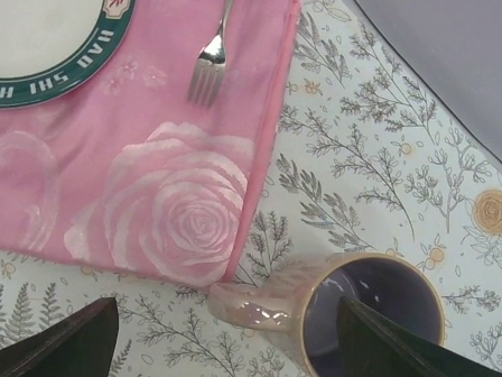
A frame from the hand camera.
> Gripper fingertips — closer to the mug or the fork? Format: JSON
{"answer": "mug"}
